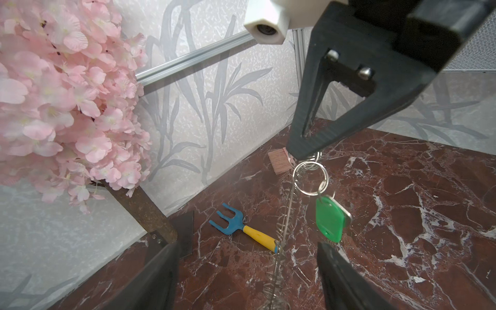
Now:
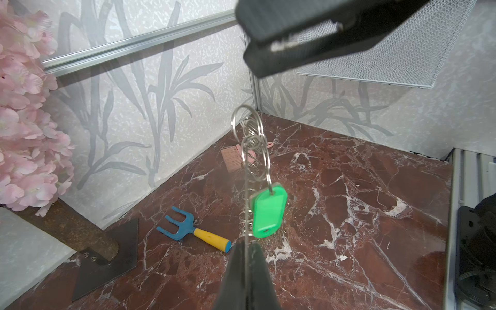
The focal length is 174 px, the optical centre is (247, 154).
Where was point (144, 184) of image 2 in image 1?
[198, 181]
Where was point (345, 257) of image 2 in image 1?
[421, 279]
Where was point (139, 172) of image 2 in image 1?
[194, 169]
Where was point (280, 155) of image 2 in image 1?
[332, 159]
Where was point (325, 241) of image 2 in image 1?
[393, 257]
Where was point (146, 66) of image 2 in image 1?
[205, 75]
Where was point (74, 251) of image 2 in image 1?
[145, 232]
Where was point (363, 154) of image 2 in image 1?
[441, 159]
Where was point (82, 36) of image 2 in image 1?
[160, 53]
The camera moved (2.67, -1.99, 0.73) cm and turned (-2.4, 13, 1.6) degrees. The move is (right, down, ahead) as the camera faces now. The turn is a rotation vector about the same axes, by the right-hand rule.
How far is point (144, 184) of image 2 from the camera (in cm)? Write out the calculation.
In image 1: (198, 181)
Lens distortion: small
Without the rotation = (198, 181) rotated by (2.4, -13, -1.6) degrees = (153, 178)
Shift in x = 153 - 144 = 9 px, too small to triangulate
Depth by eye ≈ 61.0 cm
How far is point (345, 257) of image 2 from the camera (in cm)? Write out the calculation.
In image 1: (421, 279)
Lens distortion: small, but non-square pixels can throw off triangulation
Depth by eye ≈ 36.7 cm
